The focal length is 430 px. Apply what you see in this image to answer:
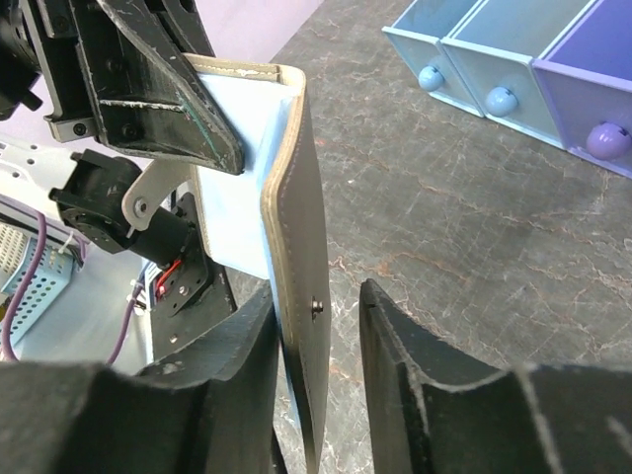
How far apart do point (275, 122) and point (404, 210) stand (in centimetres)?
19.3

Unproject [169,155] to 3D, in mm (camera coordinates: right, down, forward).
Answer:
(-66, -37, 193)

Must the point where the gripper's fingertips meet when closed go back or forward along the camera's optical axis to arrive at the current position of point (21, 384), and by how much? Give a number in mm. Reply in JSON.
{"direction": "back", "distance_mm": 116}

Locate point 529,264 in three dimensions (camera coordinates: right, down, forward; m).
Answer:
(0.124, 0.016, 0.244)

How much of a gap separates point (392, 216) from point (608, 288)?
0.515 ft

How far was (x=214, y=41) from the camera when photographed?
682 millimetres

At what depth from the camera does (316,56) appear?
56.3 cm

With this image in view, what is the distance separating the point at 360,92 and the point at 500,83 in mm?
212

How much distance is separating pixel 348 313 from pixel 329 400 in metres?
0.062

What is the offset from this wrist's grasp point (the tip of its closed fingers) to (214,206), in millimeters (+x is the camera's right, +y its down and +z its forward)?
(-49, -31, 53)

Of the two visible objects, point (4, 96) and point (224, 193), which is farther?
point (4, 96)

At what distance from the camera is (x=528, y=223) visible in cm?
25.6

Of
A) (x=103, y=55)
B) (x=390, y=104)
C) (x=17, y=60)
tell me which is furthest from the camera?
(x=390, y=104)

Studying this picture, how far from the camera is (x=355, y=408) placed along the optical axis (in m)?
0.273

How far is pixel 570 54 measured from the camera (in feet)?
0.705

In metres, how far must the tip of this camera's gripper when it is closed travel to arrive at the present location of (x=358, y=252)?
0.192

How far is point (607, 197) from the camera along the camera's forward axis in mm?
232

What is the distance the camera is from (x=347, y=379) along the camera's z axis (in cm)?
28.9

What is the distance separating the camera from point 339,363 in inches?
11.76

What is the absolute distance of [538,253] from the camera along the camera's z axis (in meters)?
0.243

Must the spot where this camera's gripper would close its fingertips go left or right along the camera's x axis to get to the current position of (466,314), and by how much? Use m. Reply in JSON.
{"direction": "right", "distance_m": 0.089}

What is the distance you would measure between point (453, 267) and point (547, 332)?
71 mm

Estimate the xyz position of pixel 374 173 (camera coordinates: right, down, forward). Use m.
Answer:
(0.052, -0.056, 0.373)

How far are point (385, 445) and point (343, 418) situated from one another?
7.73 inches

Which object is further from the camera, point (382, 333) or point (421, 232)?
point (421, 232)

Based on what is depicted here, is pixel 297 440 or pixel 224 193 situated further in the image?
pixel 297 440

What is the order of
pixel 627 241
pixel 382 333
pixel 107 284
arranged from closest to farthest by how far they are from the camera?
pixel 382 333, pixel 627 241, pixel 107 284
